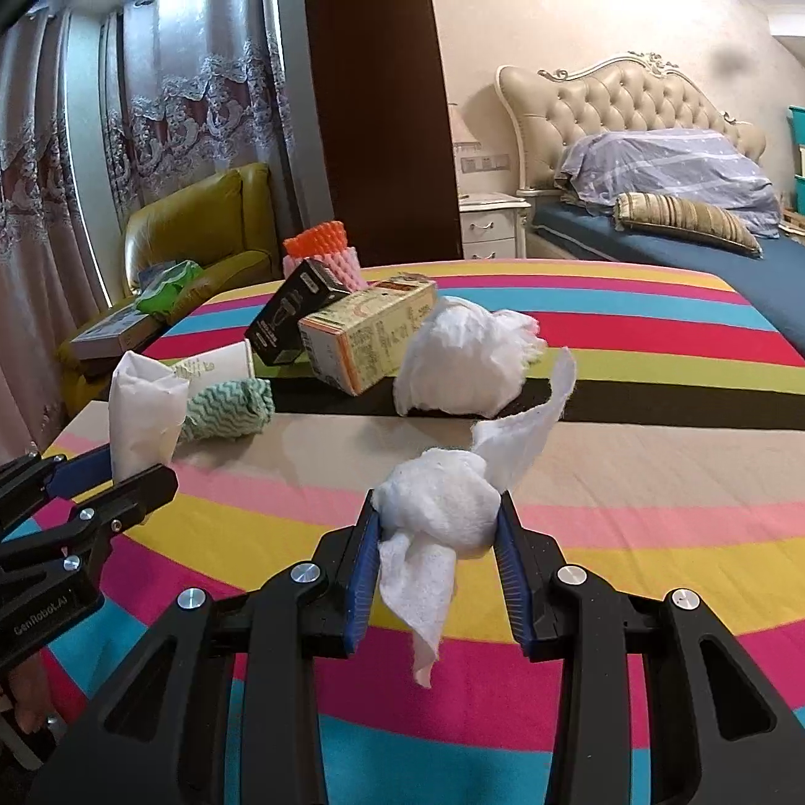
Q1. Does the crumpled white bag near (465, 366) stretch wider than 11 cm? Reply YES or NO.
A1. NO

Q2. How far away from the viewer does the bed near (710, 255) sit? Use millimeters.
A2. about 897 mm

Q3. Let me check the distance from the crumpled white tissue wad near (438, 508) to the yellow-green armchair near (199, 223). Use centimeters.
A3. about 177.7 cm

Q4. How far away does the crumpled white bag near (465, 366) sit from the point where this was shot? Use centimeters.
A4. about 19.5 cm

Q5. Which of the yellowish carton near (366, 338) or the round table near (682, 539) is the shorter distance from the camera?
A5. the round table

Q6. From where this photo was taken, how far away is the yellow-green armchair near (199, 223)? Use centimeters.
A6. about 128.2 cm

